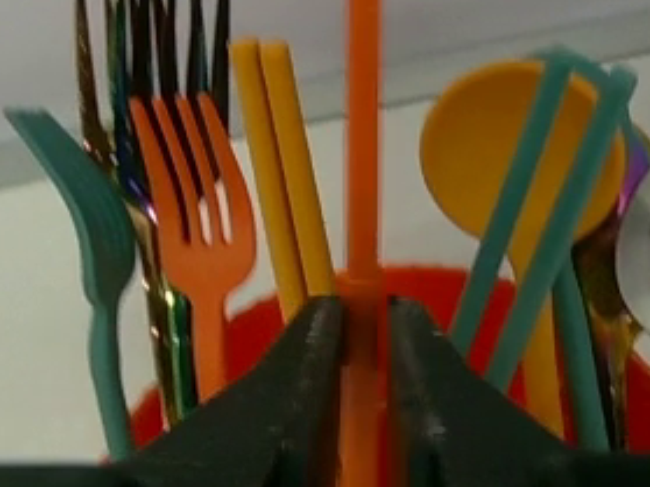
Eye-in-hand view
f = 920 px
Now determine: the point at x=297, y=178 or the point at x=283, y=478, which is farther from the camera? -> point at x=297, y=178
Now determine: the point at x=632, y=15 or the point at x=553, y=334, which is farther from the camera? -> point at x=632, y=15
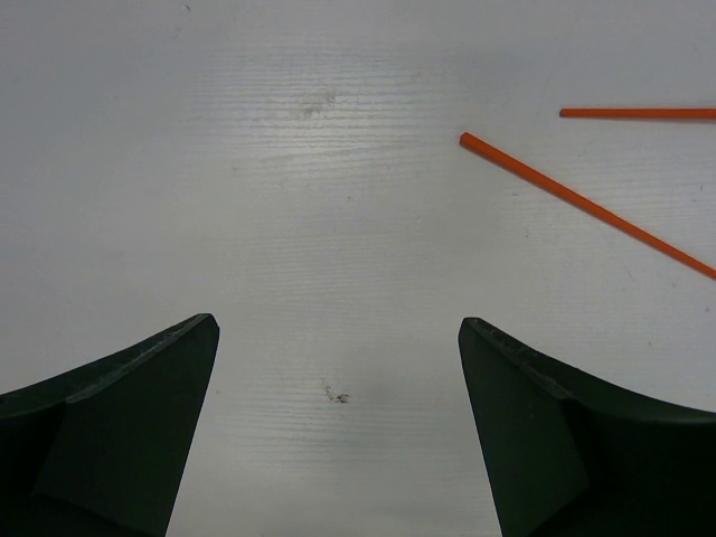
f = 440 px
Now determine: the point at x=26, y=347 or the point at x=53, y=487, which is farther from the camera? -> point at x=26, y=347
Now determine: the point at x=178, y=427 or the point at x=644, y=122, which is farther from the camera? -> point at x=644, y=122
